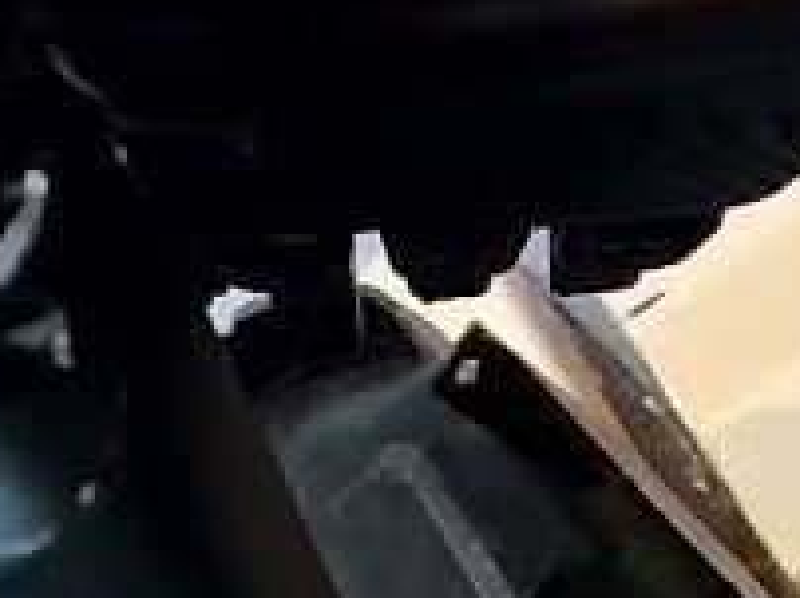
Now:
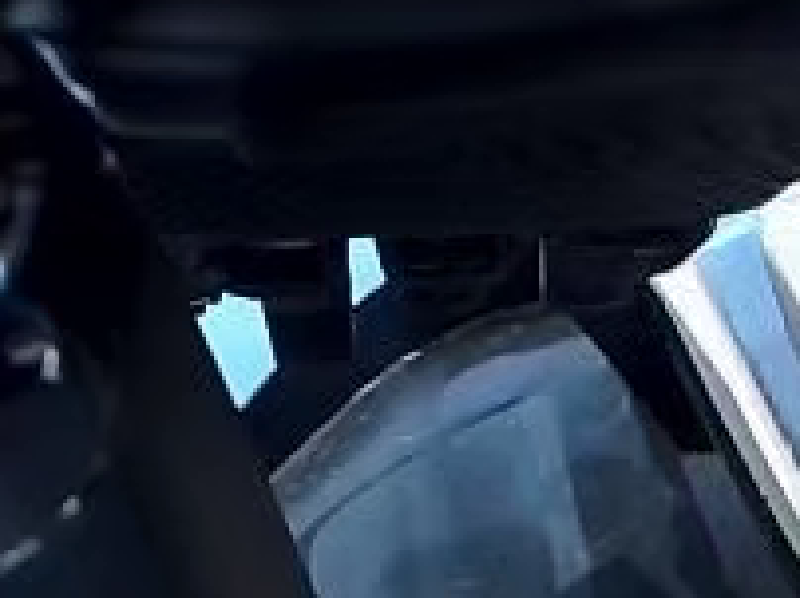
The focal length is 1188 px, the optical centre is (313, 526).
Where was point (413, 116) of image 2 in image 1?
on the gripper
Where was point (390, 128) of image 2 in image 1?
on the gripper
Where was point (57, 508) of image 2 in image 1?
on the gripper
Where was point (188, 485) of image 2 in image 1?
on the gripper
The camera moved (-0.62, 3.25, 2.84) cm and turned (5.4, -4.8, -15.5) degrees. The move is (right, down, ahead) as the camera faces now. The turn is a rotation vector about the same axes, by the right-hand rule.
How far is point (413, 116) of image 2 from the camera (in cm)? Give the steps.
In image 1: it moves with the camera, so can't triangulate
Depth by eye ≈ 6.0 cm
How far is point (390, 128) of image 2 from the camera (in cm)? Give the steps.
In image 1: it moves with the camera, so can't triangulate
Depth by eye ≈ 6.1 cm
